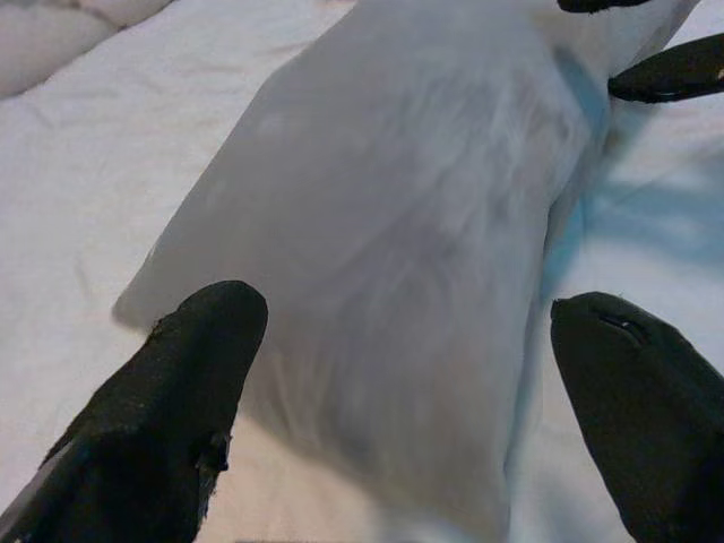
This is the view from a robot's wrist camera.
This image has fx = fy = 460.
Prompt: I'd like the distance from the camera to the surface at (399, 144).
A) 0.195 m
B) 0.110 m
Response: A

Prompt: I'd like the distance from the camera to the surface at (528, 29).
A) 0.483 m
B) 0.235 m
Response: B

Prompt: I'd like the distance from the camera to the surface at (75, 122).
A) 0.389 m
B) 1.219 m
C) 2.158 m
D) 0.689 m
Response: D

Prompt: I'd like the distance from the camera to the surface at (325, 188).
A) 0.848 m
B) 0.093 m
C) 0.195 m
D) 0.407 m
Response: C

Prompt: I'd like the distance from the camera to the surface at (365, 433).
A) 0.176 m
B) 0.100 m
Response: A

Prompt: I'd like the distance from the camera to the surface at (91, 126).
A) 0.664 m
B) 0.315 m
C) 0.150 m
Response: A

